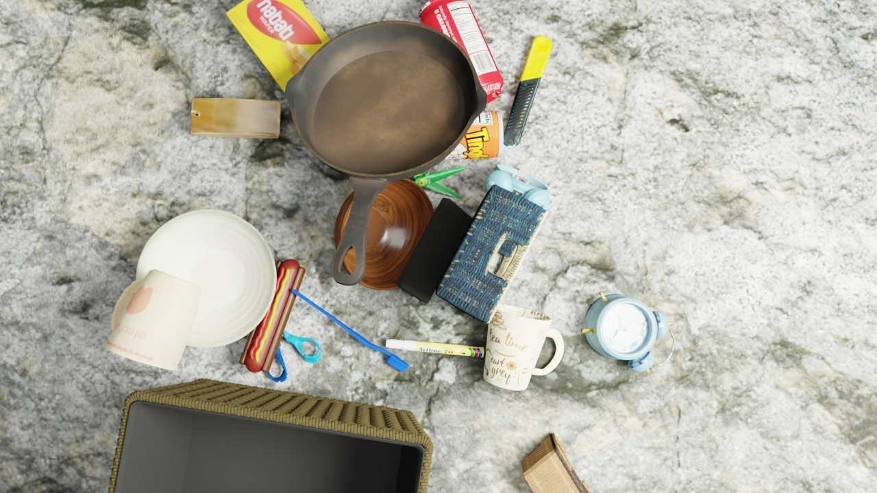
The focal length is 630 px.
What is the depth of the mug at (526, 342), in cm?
83.6
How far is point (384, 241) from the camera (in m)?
0.785
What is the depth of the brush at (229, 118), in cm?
84.4
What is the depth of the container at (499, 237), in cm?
77.2
